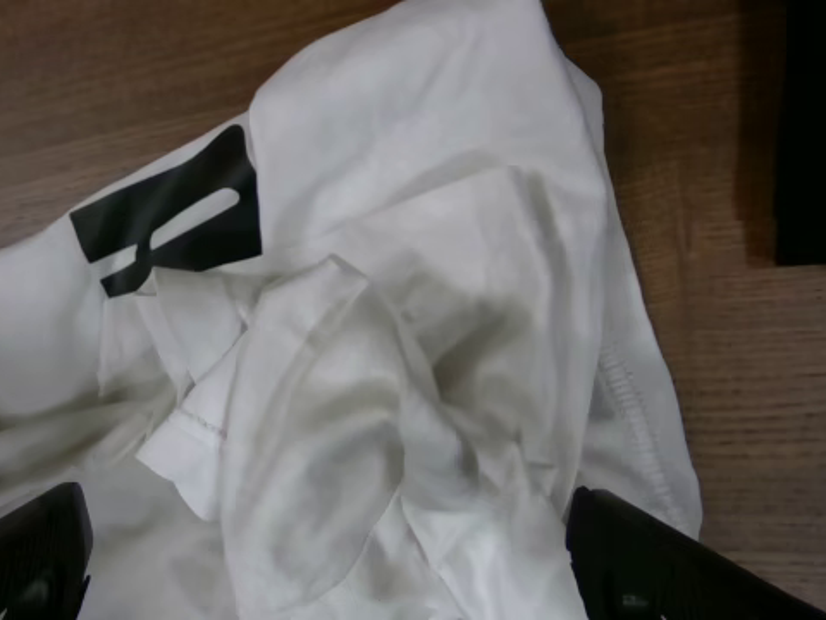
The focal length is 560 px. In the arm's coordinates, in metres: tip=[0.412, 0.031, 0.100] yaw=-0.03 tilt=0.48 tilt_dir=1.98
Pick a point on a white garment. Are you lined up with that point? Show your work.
White garment: at (374, 386)
Going straight down, the gripper lands at: (383, 442)
Gap right in the image: about -0.002 m
Gap up in the image: about 0.015 m
Image right, in the arm's axes = (cos(yaw), sin(yaw)) = (cos(-0.03), sin(-0.03)) = (1.000, -0.030)
Image up, in the arm's axes = (-sin(yaw), cos(yaw)) = (0.030, 1.000)
Move = gap right * image right + gap up * image up = -0.002 * (1.000, -0.030) + 0.015 * (0.030, 1.000) = (-0.002, 0.015) m
Target = tip + move = (0.412, 0.031) + (-0.002, 0.015) = (0.410, 0.046) m
Distance to move = sqrt((-0.002)^2 + 0.015^2) = 0.015 m
Lined up (within 0.02 m)? 0.015 < 0.02, so yes
